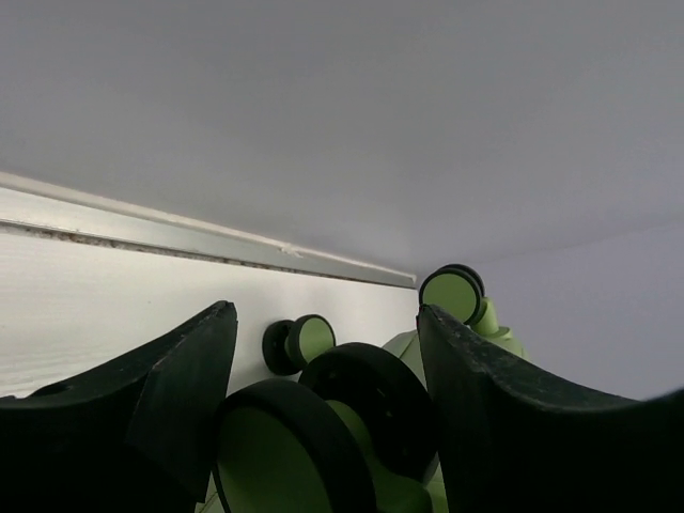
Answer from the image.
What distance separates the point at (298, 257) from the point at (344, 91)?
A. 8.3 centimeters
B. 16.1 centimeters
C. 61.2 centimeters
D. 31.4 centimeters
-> D
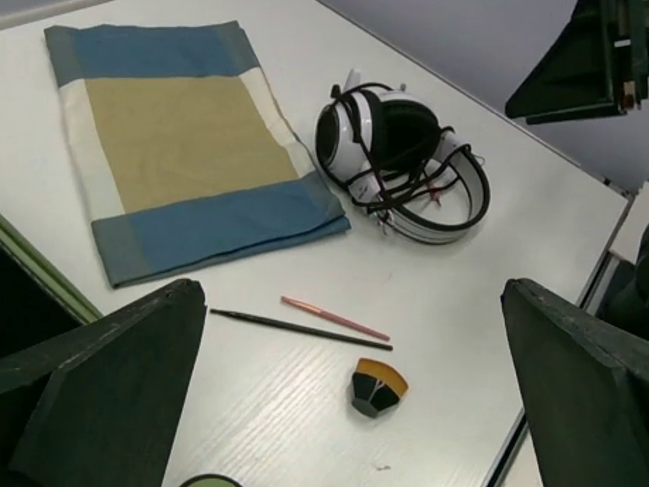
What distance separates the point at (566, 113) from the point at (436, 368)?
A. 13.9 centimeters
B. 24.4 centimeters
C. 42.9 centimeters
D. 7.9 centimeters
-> B
